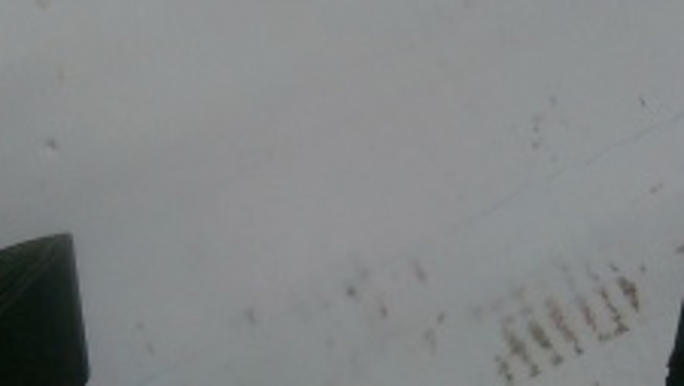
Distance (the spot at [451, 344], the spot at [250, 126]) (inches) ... 5
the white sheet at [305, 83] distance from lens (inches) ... 12
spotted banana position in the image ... Not in the image
